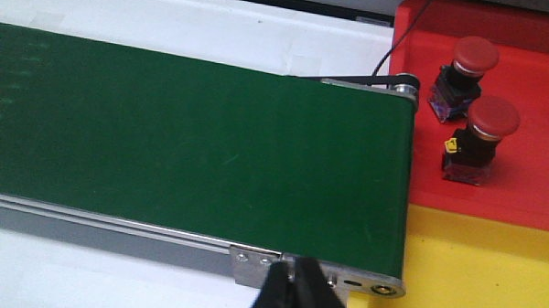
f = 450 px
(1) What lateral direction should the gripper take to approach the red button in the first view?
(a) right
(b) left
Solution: a
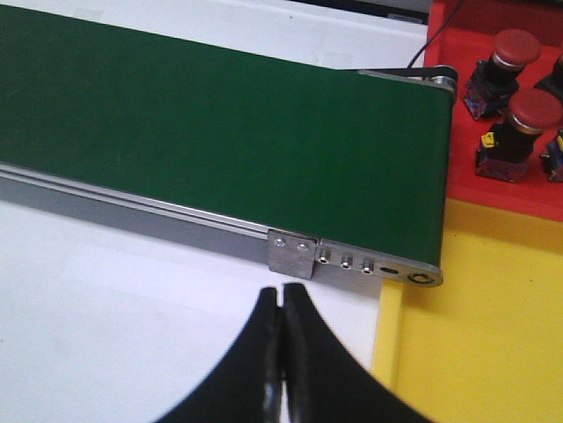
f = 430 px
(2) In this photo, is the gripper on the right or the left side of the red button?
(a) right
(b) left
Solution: b
